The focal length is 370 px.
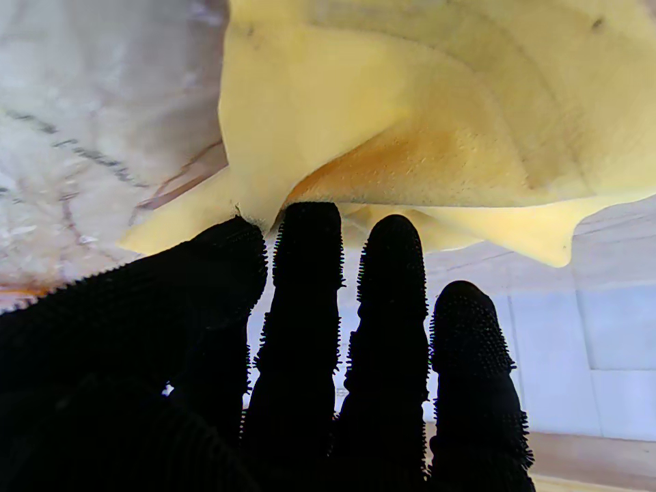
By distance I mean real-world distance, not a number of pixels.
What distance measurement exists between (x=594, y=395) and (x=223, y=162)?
1.108 ft

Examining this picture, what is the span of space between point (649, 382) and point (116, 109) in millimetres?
376

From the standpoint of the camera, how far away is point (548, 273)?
10.43 inches

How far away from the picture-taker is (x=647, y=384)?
0.294 m

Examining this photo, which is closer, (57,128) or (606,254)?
(57,128)

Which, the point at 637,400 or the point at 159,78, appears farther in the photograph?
the point at 637,400

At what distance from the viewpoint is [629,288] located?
1.041 ft

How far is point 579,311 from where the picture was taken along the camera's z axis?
1.080 feet

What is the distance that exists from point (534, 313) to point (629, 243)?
16.3 centimetres

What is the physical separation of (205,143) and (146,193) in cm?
4.3

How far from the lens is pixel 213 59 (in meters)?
0.072

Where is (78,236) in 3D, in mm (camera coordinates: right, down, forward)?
(-125, -5, 173)

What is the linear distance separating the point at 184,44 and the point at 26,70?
3.5cm

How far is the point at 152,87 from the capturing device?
0.255ft

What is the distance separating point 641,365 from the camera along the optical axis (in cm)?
29.9

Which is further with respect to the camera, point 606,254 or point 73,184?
point 606,254

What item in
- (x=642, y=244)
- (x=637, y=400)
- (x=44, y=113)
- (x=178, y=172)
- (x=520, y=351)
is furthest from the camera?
(x=520, y=351)

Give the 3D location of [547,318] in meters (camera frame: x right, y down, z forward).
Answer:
(0.186, 0.063, 0.340)

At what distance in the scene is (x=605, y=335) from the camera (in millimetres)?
316

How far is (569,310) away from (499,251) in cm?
16.4

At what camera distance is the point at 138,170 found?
0.113 metres

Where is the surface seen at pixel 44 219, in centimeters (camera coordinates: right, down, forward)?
(-12.5, -1.2, 15.2)

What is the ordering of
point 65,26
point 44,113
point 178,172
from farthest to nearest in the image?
point 178,172, point 44,113, point 65,26
